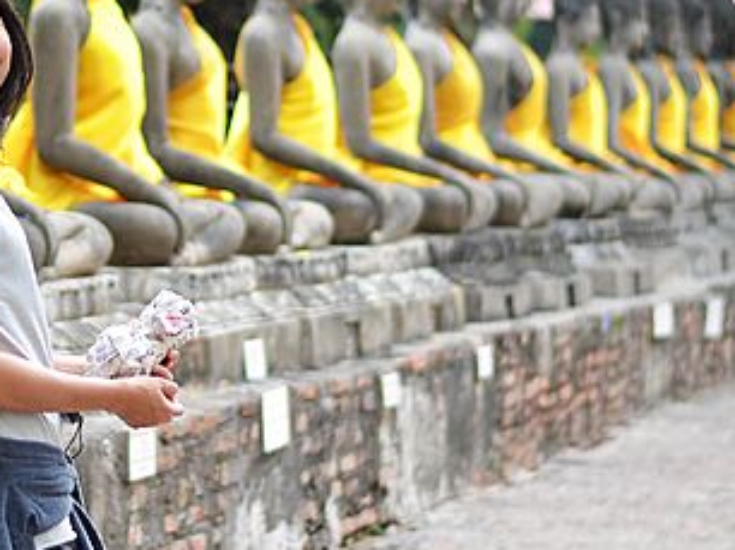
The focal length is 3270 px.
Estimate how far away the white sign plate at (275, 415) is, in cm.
838.3
